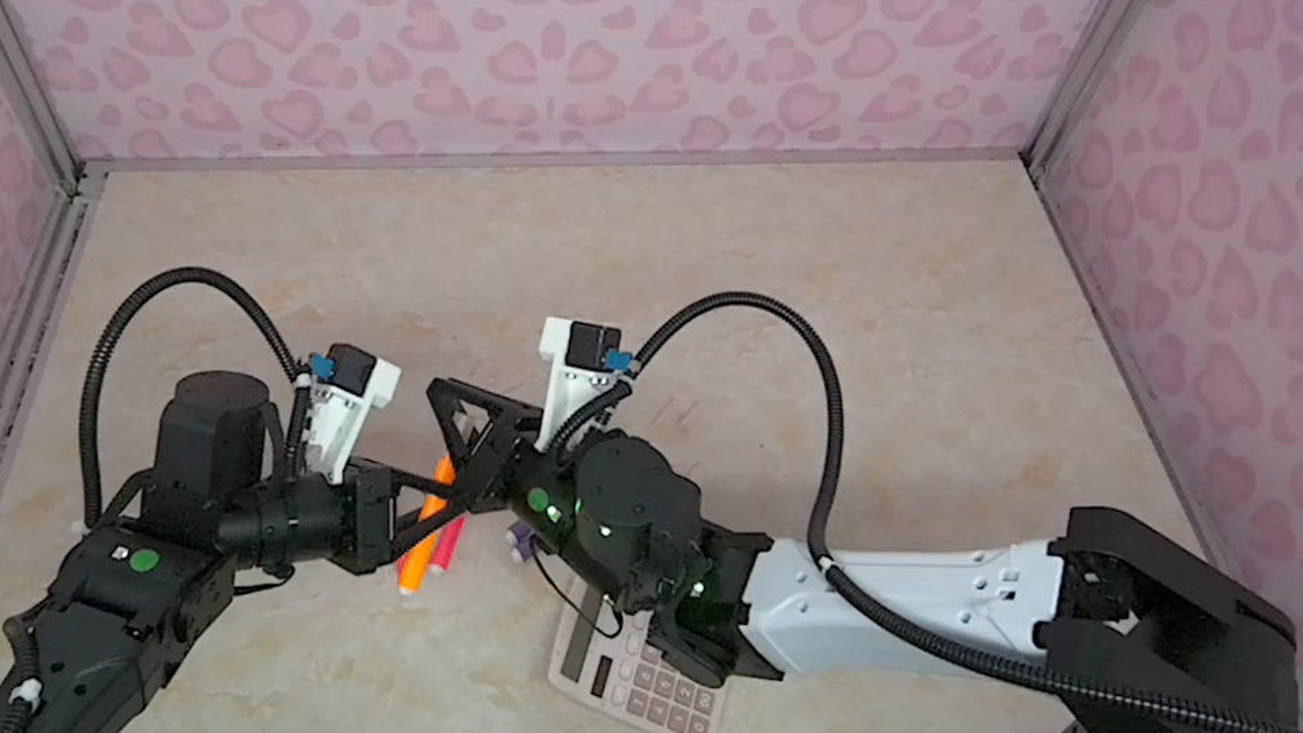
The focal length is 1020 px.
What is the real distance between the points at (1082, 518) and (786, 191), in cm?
74.5
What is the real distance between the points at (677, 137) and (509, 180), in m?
0.216
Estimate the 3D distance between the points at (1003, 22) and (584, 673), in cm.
81.7
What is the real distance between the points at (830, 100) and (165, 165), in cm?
80.7
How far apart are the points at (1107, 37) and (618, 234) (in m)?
0.567
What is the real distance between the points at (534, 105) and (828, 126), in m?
0.361
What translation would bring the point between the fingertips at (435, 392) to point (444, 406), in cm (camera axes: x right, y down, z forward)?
0.6, 1.0, -0.2
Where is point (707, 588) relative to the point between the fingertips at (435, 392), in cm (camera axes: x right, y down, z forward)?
17.5, 10.2, -13.1
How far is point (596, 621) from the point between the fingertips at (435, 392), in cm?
26.0
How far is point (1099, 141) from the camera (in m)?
1.164
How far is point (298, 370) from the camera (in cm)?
68.2
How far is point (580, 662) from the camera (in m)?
0.828
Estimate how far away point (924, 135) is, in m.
1.250
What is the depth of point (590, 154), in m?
1.268
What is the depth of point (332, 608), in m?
0.891
